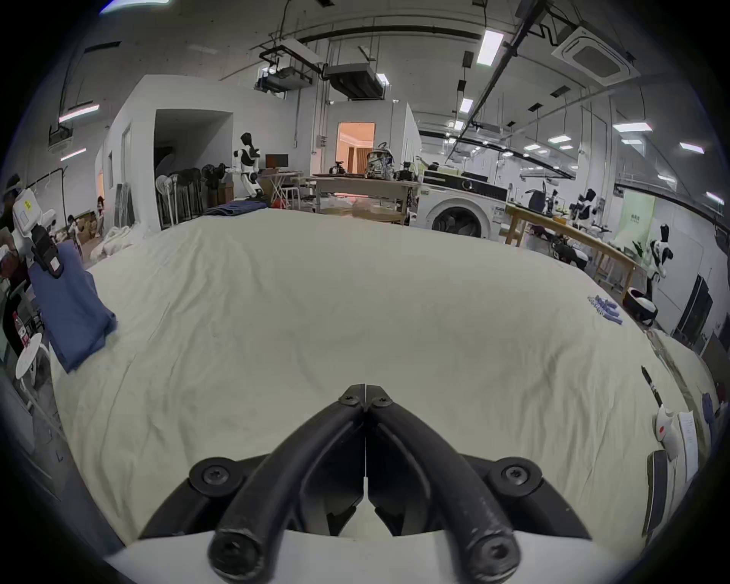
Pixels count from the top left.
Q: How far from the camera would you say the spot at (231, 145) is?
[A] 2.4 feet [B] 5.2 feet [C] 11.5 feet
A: C
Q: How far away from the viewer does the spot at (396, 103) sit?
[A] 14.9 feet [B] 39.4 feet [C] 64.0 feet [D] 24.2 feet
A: A
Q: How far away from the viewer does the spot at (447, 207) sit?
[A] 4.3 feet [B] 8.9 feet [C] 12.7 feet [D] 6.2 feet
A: A
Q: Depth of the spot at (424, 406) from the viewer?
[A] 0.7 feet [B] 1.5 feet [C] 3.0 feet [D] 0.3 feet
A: A
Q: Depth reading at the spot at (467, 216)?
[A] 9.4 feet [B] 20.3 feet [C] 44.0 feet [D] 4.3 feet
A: D
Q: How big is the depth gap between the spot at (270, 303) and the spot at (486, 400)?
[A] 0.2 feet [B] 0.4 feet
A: B
